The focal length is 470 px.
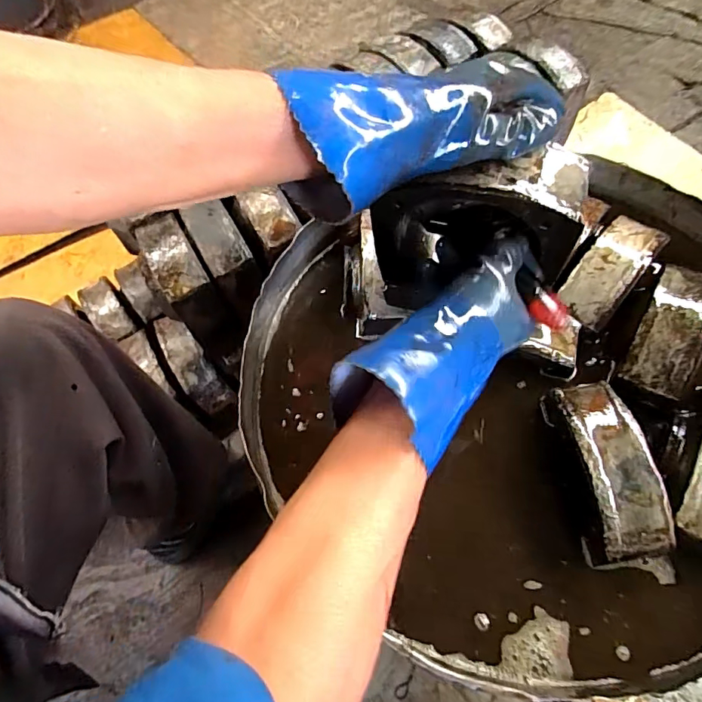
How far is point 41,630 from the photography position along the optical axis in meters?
0.300

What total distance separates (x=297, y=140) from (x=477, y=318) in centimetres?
16.0

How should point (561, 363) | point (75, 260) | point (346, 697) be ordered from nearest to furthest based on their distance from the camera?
point (346, 697), point (561, 363), point (75, 260)

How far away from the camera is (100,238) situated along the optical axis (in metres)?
1.112

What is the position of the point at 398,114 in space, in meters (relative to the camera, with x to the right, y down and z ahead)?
(0.029, -0.143, 0.282)

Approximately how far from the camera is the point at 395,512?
0.267 meters

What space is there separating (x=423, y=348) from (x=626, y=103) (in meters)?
1.273

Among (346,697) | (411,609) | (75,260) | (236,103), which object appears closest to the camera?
(346,697)

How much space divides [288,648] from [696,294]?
50.9cm

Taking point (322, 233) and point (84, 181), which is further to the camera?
point (322, 233)

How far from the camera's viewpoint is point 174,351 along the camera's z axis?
2.525ft

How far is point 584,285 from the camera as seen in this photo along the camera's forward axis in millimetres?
509

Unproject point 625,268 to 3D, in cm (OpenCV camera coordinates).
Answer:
(29.7, -8.9, 50.5)

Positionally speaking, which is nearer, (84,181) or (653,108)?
(84,181)

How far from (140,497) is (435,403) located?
0.412m

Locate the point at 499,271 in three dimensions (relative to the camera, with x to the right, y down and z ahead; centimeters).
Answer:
(10.6, -5.7, 33.2)

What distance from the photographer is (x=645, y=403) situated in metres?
0.481

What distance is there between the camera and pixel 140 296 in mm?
824

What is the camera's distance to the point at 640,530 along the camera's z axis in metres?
0.384

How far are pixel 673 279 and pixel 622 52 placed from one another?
1219 mm

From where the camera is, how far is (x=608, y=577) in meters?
0.406

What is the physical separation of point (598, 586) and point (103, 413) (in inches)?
18.17
